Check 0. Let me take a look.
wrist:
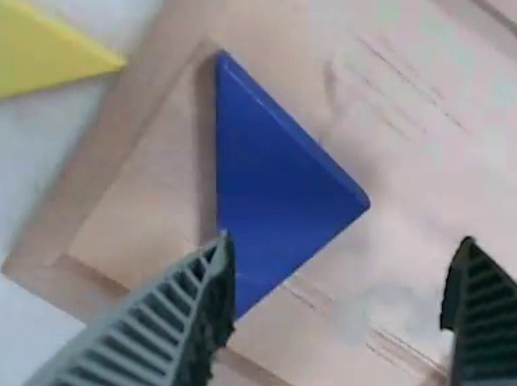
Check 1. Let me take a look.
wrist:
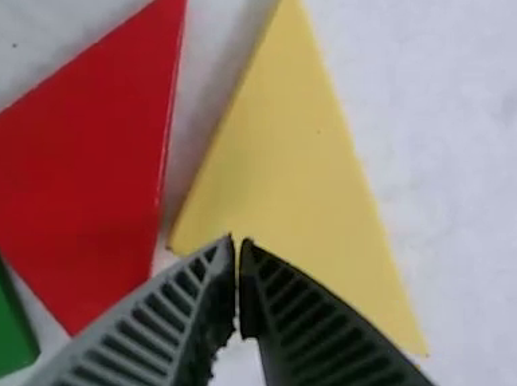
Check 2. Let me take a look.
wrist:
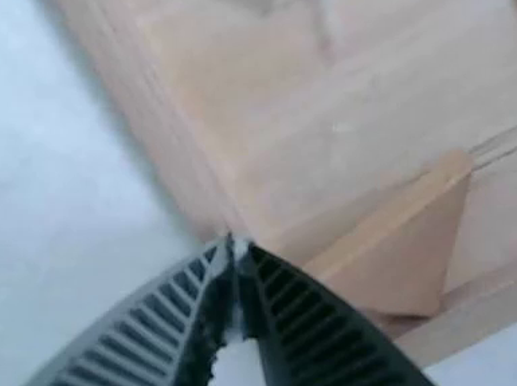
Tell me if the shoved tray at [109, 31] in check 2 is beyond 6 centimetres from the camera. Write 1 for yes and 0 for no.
1
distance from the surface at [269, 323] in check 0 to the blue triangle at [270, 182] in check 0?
4.2 centimetres
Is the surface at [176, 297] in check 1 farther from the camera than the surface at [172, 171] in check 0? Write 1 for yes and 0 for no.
0
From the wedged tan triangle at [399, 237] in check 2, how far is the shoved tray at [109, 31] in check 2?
7.1 centimetres
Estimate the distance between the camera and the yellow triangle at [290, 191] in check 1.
13.2 centimetres
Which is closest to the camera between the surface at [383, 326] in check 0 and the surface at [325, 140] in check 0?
The surface at [325, 140] in check 0
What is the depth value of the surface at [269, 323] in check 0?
15.3 centimetres
